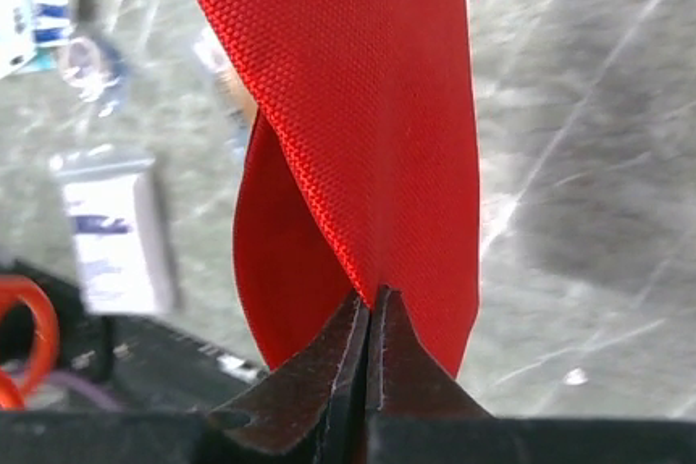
Along the camera's viewing axis, the white packet @ column 107, row 183 is 0.42 m out.
Judging from the image, the white packet @ column 107, row 183 is about 0.12 m long.
